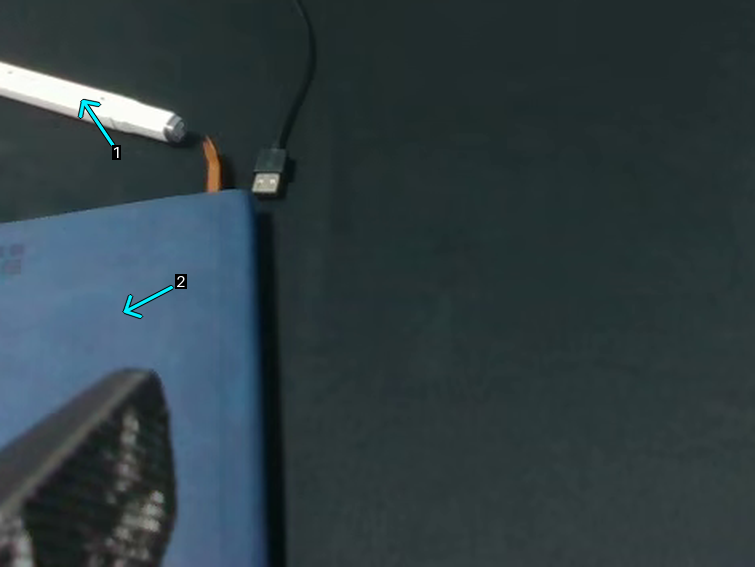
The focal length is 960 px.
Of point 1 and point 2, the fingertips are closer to point 2.
